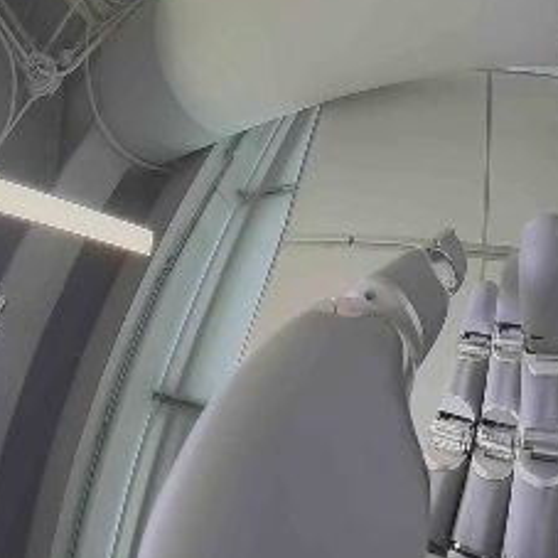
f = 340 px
Q1. quick check: point column 281, row 200 or point column 136, row 239 closer to cam?
A1. Point column 136, row 239

Q2. quick check: point column 350, row 116 or point column 158, row 151 closer to cam?
A2. Point column 350, row 116

Q3. quick check: point column 217, row 57 or point column 143, row 392 closer to cam?
A3. Point column 217, row 57

